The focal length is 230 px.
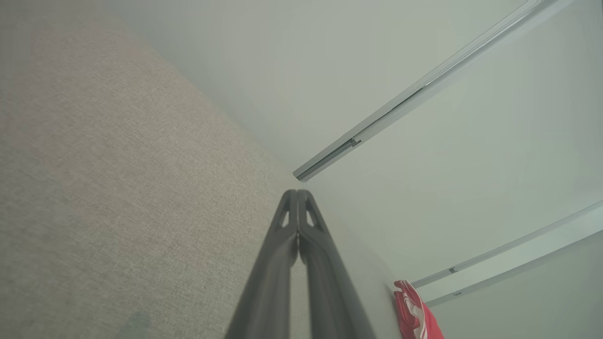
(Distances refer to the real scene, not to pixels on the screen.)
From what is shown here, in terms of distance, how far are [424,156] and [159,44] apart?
32.34 inches

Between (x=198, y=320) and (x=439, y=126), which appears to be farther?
(x=439, y=126)

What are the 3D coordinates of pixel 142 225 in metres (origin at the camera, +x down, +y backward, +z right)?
(0.037, -0.184, -0.130)

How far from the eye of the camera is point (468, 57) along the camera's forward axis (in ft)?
1.913

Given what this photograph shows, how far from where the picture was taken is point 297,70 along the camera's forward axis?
0.619m

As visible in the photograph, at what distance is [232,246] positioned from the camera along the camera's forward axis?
0.242m

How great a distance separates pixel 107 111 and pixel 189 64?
1.543 ft

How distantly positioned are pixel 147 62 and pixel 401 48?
1.861 ft

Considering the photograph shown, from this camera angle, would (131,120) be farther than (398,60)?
No

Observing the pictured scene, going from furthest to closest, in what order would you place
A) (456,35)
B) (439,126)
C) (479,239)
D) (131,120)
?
1. (479,239)
2. (439,126)
3. (456,35)
4. (131,120)

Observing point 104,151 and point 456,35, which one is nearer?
point 104,151

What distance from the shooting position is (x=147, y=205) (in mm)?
196

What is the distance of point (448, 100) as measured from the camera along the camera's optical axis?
2.119 ft

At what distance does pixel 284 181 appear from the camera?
43.3 cm

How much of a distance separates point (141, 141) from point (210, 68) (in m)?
0.471

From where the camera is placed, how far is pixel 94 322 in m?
0.134

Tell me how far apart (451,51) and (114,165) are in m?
0.740

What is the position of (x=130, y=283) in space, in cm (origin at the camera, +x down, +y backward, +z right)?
(7.3, -15.8, -12.2)

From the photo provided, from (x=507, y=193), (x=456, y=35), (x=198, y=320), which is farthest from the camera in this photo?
(x=507, y=193)

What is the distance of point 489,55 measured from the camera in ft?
1.901

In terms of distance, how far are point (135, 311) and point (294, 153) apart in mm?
624

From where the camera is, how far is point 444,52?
57.8cm

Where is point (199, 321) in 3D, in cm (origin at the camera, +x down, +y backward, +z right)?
(11.4, -18.1, -8.2)
